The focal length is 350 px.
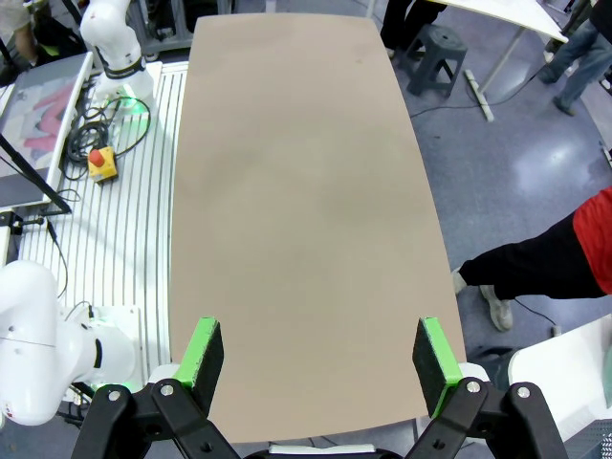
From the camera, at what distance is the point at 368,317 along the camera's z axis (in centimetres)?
67.7

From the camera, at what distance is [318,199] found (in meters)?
0.756

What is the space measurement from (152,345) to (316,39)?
0.975m

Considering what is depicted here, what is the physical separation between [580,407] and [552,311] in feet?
4.190

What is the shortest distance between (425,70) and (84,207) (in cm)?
201.6

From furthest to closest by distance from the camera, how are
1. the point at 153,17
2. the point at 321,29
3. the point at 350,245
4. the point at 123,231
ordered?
the point at 153,17
the point at 321,29
the point at 123,231
the point at 350,245

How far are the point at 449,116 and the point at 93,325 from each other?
228.3 centimetres

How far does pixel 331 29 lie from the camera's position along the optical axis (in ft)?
3.200

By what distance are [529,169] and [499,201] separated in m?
0.455

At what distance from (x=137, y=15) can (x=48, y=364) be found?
7.218ft

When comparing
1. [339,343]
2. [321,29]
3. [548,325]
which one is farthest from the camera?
[548,325]

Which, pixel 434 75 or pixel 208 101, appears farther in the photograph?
pixel 434 75

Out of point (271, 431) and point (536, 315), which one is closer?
point (271, 431)

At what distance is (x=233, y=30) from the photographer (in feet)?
3.055

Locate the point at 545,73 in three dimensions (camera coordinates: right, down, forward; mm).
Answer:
(2163, -1500, 2365)

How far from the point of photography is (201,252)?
684mm

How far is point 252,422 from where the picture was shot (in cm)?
58.1

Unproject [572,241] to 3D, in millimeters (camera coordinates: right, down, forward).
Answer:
(803, 12, 836)

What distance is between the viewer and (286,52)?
2.991ft

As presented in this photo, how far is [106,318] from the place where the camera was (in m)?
0.723

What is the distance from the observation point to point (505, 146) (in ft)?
6.821

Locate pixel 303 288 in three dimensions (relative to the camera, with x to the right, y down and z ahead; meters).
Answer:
(-0.010, 0.101, 0.684)

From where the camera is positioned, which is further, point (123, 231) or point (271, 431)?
point (123, 231)
